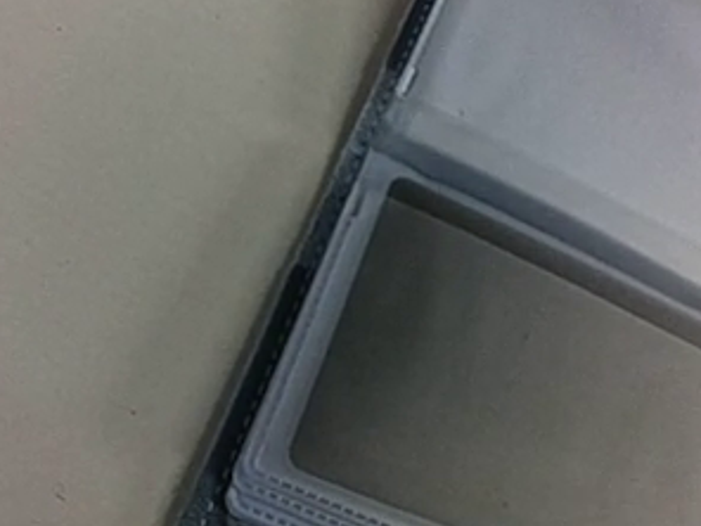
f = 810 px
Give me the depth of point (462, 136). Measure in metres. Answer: approximately 0.146 metres
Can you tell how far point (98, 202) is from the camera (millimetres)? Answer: approximately 139 millimetres
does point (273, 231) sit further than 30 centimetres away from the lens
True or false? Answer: false
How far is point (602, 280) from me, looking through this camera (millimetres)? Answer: approximately 144 millimetres
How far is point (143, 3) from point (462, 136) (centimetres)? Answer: approximately 6.8 centimetres
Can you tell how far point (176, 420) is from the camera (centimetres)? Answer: approximately 13.3 centimetres
